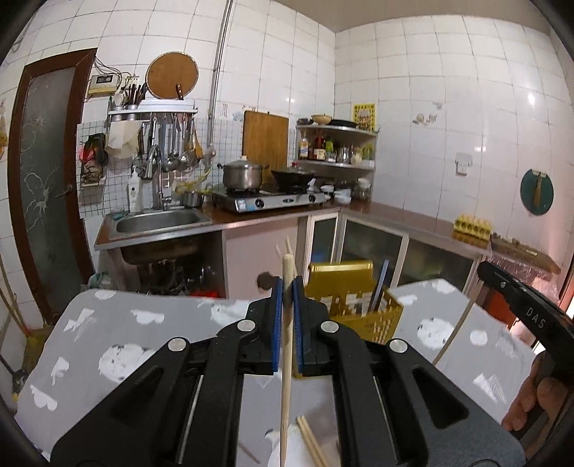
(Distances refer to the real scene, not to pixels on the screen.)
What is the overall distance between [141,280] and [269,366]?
163.0 centimetres

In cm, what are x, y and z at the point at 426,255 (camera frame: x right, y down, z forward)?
(86.8, 16.9, 118.1)

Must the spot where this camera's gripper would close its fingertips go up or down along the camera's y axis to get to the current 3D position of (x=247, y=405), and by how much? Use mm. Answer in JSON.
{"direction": "down", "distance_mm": 211}

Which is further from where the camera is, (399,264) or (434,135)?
(434,135)

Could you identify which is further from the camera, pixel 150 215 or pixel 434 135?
pixel 434 135

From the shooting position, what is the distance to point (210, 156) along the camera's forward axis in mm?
1378

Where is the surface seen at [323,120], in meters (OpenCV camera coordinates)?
(0.305, -0.913, 1.711)

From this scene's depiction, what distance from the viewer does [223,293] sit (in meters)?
1.18

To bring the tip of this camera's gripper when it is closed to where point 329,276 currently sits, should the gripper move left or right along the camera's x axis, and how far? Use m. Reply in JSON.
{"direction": "right", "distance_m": 0.063}

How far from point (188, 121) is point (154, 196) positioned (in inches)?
21.07

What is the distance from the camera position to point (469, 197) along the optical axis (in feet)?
4.19

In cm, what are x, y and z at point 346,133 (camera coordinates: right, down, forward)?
(53.8, -87.3, 184.9)

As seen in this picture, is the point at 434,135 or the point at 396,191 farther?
the point at 396,191

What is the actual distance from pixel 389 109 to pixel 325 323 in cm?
214.3

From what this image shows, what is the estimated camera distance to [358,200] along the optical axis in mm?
1967

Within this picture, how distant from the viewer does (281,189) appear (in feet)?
5.14

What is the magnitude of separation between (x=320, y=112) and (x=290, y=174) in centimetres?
102.8

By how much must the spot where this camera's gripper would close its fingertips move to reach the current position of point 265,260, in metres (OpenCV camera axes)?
(-0.132, 0.158, 1.205)

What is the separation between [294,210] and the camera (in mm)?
1368

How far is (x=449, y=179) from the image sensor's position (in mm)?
1386

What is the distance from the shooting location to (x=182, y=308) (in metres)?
0.41

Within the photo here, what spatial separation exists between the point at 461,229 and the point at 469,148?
26.00 inches

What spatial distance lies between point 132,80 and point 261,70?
1027mm

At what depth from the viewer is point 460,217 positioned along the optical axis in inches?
47.08

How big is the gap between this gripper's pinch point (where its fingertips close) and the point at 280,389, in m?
0.24
